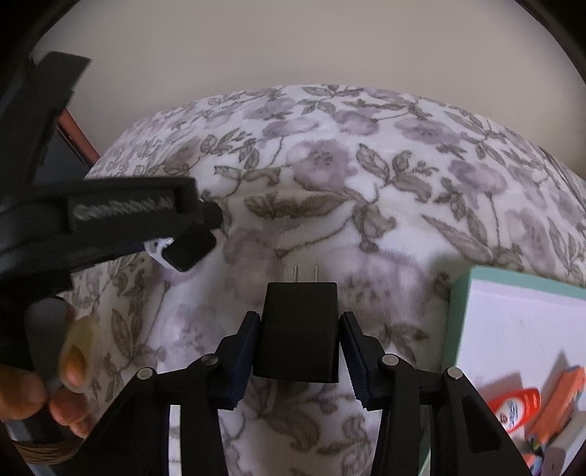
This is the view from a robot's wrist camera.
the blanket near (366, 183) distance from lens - 0.168 m
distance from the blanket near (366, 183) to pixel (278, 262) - 0.094 m
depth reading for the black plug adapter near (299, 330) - 0.107 m
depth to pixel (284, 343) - 0.103 m
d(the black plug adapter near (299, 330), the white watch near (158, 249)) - 0.105 m
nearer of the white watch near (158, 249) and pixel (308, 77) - the white watch near (158, 249)
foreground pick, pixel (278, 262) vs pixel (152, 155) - pixel (278, 262)
